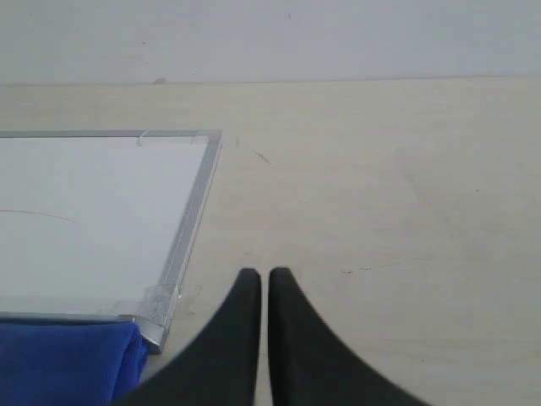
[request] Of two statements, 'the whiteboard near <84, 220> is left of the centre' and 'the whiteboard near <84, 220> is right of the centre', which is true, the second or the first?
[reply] the first
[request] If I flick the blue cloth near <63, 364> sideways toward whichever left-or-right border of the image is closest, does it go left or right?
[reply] left
